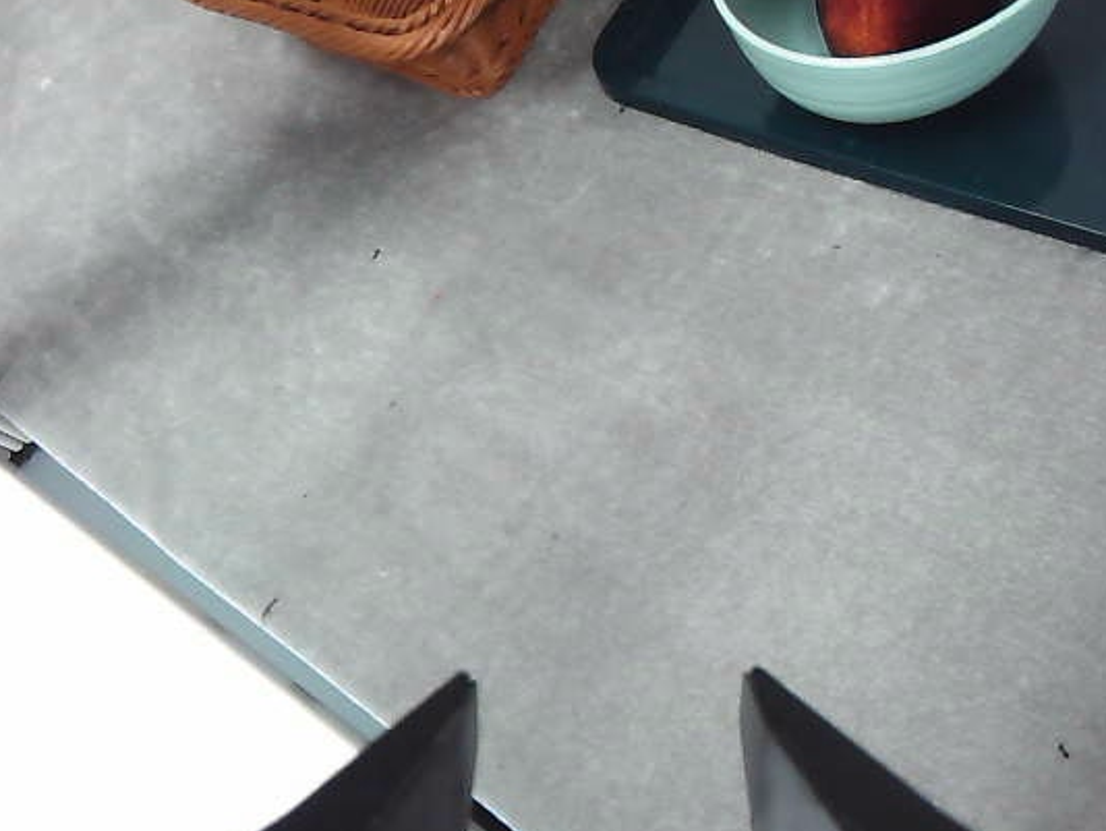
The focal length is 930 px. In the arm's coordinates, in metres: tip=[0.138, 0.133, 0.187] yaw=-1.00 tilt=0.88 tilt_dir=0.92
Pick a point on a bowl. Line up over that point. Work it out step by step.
Bowl: pixel (860, 77)
Going straight down, the gripper lands at: (828, 825)
Error right in the image ≈ 0.040 m
Error up in the image ≈ 0.211 m
Image right, in the arm's axes = (cos(yaw), sin(yaw)) = (cos(-1.00), sin(-1.00)) = (0.540, -0.841)
Image up, in the arm's axes = (-sin(yaw), cos(yaw)) = (0.841, 0.540)
Move = error right × image right + error up × image up = 0.040 × (0.540, -0.841) + 0.211 × (0.841, 0.540) = (0.199, 0.080) m
Goal = tip + move = (0.138, 0.133) + (0.199, 0.080) = (0.337, 0.213) m
Length of the move = √(0.199² + 0.080²) = 0.214 m
Lined up already (within 0.02 m)? 0.214 ≥ 0.02, so no
